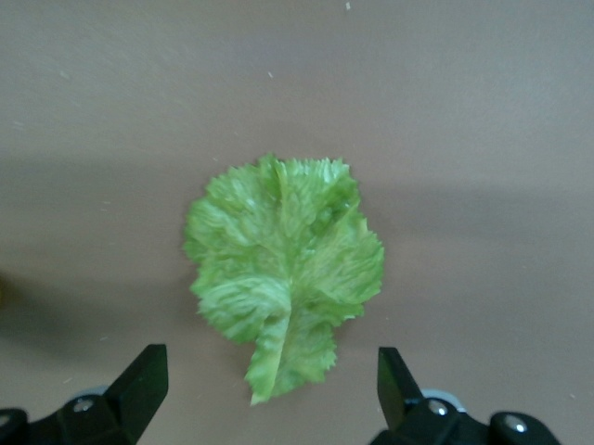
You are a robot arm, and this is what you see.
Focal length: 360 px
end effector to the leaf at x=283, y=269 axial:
0.061 m
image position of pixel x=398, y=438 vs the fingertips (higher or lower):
lower
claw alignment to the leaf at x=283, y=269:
0.002 m to the right; 0.025 m up
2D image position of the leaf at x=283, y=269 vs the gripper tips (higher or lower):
higher
